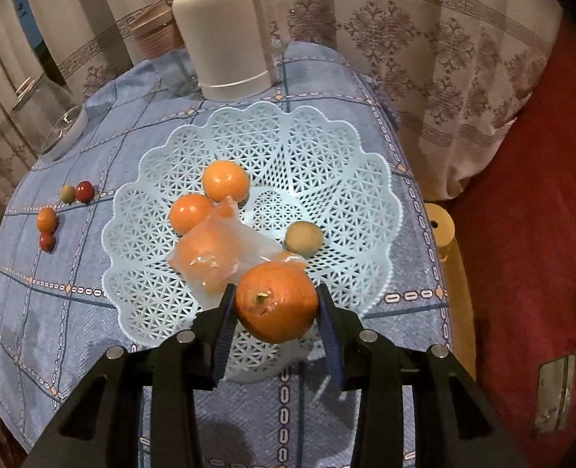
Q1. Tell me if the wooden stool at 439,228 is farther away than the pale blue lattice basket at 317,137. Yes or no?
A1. Yes.

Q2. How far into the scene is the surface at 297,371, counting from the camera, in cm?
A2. 14.8 cm.

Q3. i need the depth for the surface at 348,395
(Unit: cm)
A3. 13.5 cm.

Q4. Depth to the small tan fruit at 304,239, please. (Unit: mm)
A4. 168 mm.

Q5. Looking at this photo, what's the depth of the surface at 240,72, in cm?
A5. 27.3 cm.

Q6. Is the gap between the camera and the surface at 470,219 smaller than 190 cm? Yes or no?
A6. Yes.

